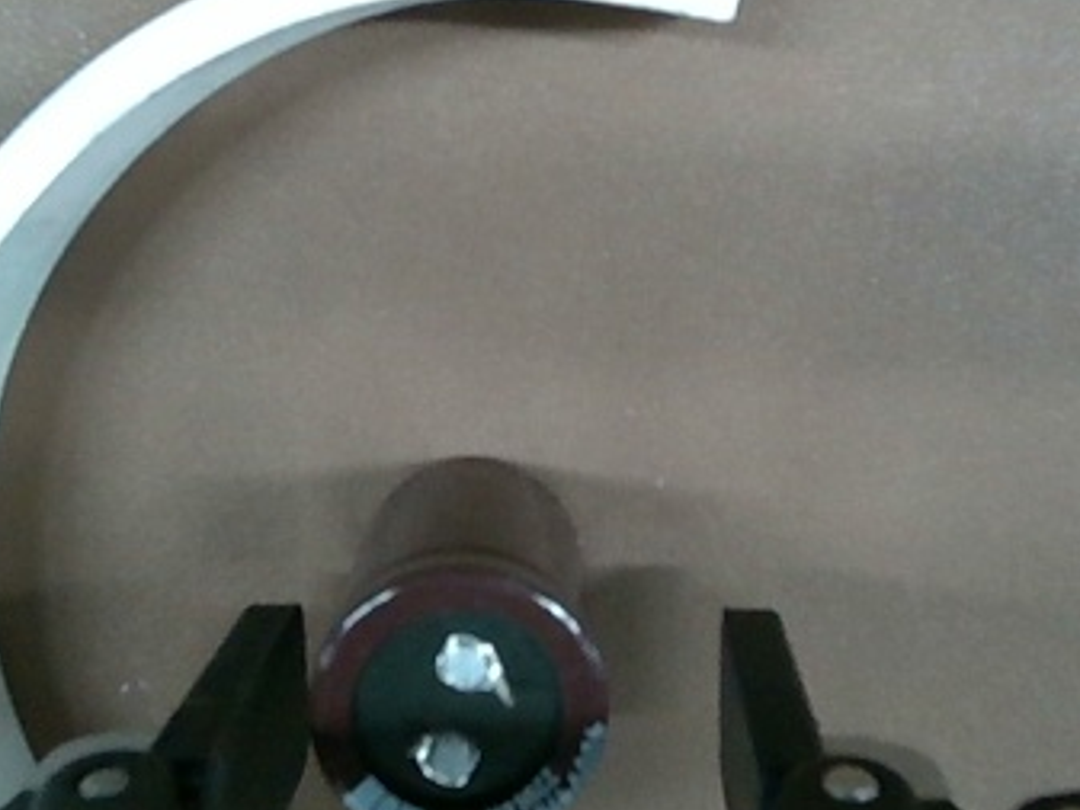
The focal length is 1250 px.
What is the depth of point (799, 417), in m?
0.16
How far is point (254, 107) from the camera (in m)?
0.16
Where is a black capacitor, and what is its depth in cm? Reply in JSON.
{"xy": [459, 680], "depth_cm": 11.8}
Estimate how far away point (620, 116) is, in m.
0.16
